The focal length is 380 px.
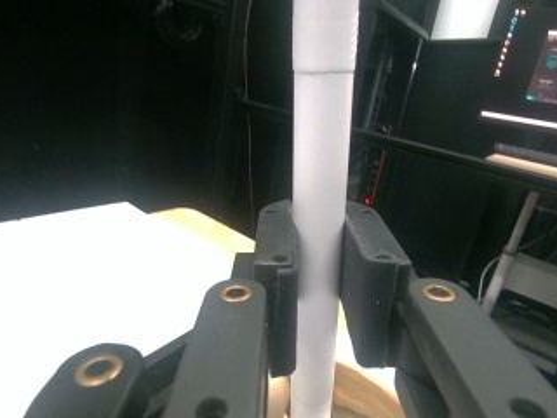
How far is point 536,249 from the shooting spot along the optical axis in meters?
1.59

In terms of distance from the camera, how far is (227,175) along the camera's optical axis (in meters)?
1.43

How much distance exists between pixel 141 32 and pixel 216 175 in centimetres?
51.9

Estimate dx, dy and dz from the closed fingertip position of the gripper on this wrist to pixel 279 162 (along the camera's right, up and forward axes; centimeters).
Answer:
(-0.5, 17.4, 126.4)

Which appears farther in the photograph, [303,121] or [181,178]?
[181,178]

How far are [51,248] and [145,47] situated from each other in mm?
955

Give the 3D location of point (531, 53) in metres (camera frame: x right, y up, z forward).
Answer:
(0.829, 0.511, 1.234)

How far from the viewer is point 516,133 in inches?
54.78

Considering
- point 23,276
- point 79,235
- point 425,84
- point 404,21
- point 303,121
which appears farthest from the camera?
point 425,84

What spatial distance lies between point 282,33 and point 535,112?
882 millimetres

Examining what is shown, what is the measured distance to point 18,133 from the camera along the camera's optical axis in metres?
0.96

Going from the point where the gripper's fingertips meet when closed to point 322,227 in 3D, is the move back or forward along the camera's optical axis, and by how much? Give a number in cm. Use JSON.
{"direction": "back", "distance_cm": 2.2}

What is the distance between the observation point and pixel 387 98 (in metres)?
1.91

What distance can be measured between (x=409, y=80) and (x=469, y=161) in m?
1.06

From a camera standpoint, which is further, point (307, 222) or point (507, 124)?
point (507, 124)

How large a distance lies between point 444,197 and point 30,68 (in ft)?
5.07

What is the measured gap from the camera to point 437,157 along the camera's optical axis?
0.94m

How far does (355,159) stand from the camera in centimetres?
192.2

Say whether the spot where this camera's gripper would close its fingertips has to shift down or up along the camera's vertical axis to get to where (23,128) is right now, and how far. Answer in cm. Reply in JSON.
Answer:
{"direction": "up", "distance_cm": 21.5}

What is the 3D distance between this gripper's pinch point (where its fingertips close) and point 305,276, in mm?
21

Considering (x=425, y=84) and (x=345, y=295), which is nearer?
(x=345, y=295)

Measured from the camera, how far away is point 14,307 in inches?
10.77

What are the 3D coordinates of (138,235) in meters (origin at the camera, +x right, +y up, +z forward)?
(-0.154, -0.029, 0.413)

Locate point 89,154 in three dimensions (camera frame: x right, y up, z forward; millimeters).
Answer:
(-558, 162, 1110)

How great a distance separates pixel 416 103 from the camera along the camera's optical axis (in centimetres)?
182.2

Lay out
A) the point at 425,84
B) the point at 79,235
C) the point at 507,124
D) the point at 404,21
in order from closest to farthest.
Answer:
the point at 79,235 < the point at 507,124 < the point at 404,21 < the point at 425,84

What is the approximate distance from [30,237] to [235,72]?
1.07m
